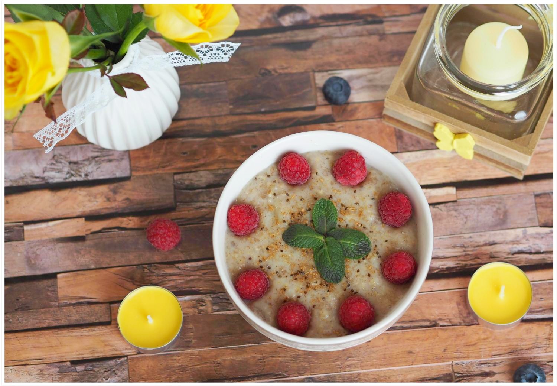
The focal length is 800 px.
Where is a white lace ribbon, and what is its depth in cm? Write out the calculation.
Pixel: (110, 95)
Endpoints: (33, 135), (238, 43)
Apparent size = √((238 − 33)² + (135 − 43)²) = 225 px
Physical size ≈ 13.1 cm
Distance from the camera = focal length × physical size ÷ apparent size = 800 × 13.1 ÷ 225 = 46.6 cm
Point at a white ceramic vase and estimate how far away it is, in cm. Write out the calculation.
Pixel: (130, 110)
Endpoints: (77, 126), (179, 83)
Apparent size = √((179 − 77)² + (126 − 83)²) = 111 px
Physical size ≈ 6.9 cm
Distance from the camera = focal length × physical size ÷ apparent size = 800 × 6.9 ÷ 111 = 49.7 cm
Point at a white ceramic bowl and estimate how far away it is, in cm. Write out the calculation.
Pixel: (371, 159)
Endpoints: (321, 350), (328, 132)
Apparent size = √((328 − 321)² + (350 − 132)²) = 218 px
Physical size ≈ 12.8 cm
Distance from the camera = focal length × physical size ÷ apparent size = 800 × 12.8 ÷ 218 = 47.0 cm
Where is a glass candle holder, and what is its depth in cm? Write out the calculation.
Pixel: (474, 94)
Endpoints: (415, 73), (552, 66)
Apparent size = √((552 − 415)² + (73 − 66)²) = 137 px
Physical size ≈ 8.5 cm
Distance from the camera = focal length × physical size ÷ apparent size = 800 × 8.5 ÷ 137 = 49.6 cm
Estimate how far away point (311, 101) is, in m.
0.547
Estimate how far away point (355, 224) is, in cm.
47.6
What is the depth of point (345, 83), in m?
0.541
